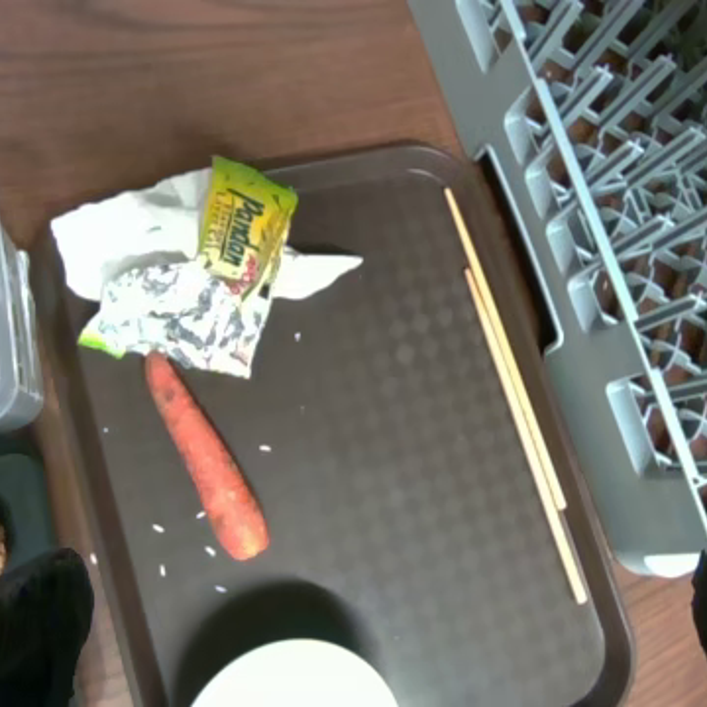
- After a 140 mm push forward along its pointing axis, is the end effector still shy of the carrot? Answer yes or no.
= Yes.
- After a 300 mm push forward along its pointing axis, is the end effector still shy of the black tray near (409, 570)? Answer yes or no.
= No.
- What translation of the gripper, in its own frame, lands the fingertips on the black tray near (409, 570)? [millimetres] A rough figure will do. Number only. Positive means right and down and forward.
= (+10, +228, +232)
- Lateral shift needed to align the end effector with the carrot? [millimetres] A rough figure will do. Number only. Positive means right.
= -94
